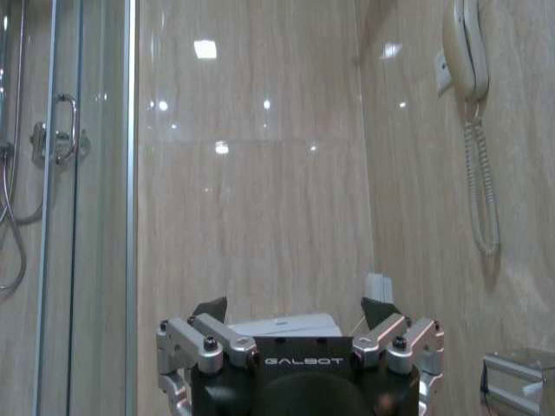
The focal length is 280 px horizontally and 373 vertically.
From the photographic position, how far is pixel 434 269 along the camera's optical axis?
0.860m

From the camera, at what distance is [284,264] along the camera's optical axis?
1222 millimetres

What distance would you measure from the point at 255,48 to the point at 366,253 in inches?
34.67

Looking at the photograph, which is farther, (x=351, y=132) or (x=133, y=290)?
(x=351, y=132)

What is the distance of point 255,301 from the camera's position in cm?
118.5

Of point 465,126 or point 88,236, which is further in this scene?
point 88,236

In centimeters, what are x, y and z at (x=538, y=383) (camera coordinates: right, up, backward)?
(42.5, -21.7, -46.4)

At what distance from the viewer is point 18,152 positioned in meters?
1.128

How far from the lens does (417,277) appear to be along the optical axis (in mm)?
948

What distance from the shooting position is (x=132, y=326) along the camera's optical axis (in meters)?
1.099

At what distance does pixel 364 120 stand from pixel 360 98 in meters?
0.094

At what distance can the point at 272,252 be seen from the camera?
122.3cm

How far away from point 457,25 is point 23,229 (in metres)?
1.551

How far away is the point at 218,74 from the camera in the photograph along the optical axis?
4.228 ft

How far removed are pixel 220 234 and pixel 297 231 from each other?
332 mm

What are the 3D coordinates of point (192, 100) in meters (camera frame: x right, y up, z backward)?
(-0.397, 0.366, -1.259)

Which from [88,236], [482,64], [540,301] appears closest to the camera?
[540,301]

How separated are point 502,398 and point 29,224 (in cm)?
153.7

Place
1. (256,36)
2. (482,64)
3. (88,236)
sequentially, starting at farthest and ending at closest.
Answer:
(256,36)
(88,236)
(482,64)

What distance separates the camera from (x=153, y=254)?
115.9 cm

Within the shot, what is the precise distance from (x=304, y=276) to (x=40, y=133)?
1.135 meters

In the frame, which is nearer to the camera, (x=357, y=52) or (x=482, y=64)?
(x=482, y=64)

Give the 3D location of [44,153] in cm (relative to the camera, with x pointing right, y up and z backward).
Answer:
(-95.9, 16.9, -112.6)
